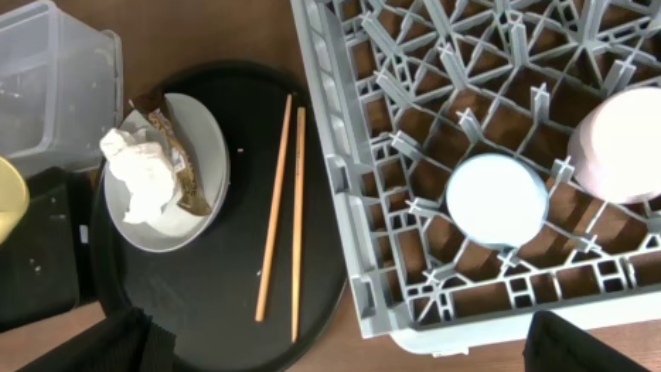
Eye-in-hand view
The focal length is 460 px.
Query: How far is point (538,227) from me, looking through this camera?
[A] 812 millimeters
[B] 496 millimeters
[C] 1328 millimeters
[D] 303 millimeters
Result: [D] 303 millimeters
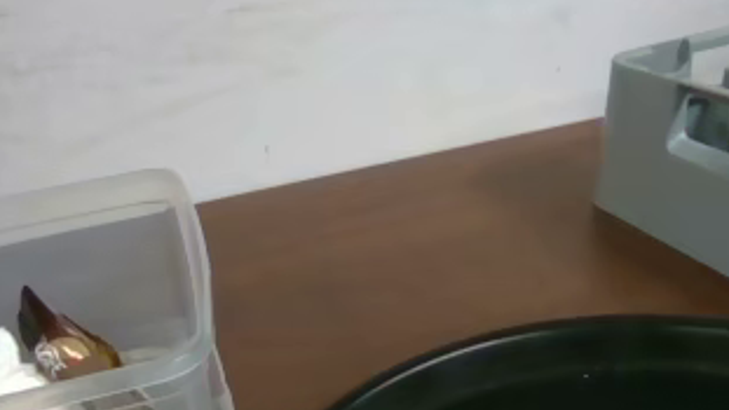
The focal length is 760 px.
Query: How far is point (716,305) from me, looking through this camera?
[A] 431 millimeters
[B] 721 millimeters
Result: [A] 431 millimeters
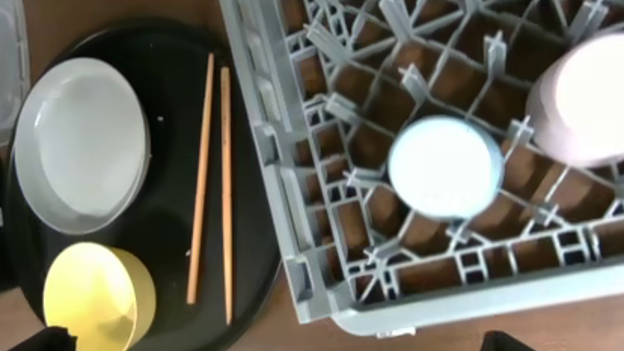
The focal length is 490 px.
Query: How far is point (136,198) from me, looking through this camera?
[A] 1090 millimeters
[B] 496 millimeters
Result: [B] 496 millimeters
